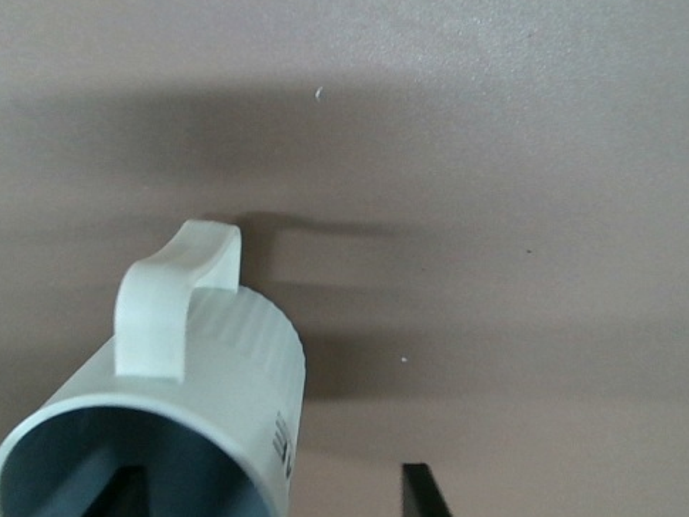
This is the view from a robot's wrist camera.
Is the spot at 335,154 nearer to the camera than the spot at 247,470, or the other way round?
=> The spot at 247,470.
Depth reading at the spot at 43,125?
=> ~20.7 centimeters.
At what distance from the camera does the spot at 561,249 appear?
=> ~21.8 centimeters.
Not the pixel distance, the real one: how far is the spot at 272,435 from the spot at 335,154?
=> ~10.6 centimeters.
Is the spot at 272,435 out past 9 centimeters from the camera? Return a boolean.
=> True
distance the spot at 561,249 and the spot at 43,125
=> ~20.7 centimeters.
